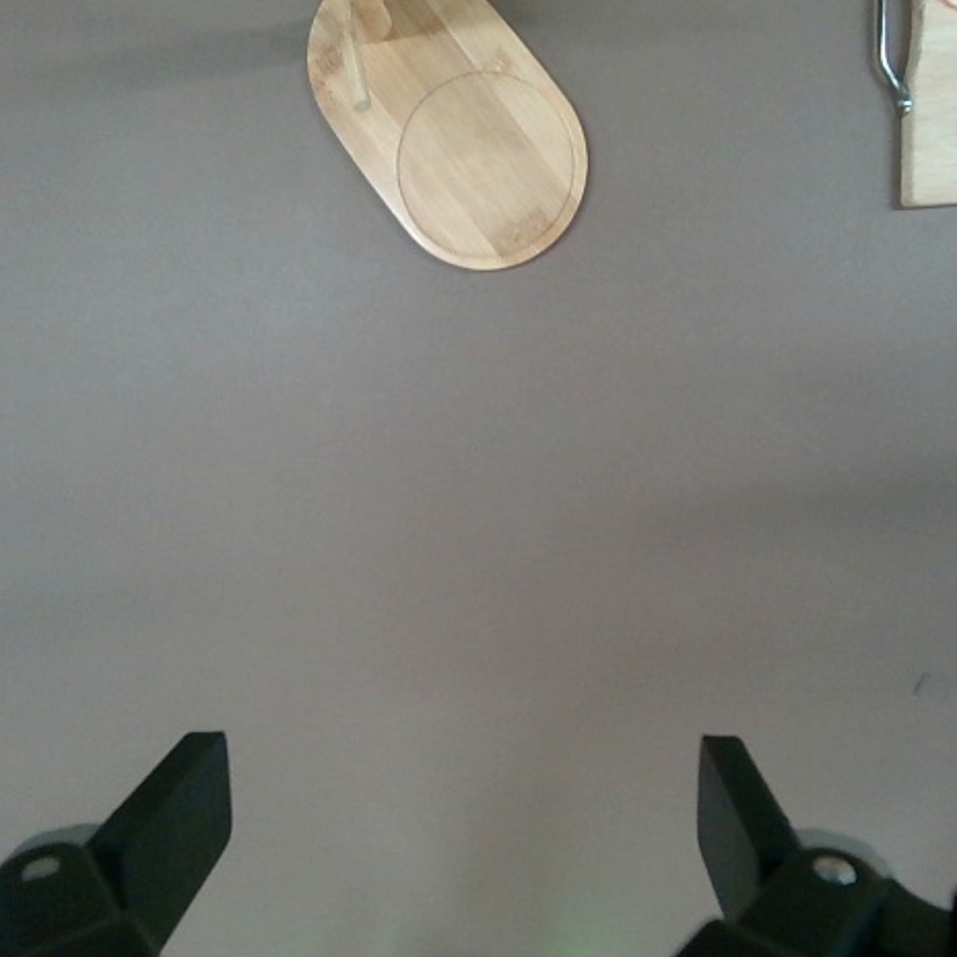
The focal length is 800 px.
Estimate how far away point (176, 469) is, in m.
0.598
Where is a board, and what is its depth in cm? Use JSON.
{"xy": [446, 110], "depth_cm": 53.1}
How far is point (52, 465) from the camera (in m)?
0.602
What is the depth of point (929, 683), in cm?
60.8
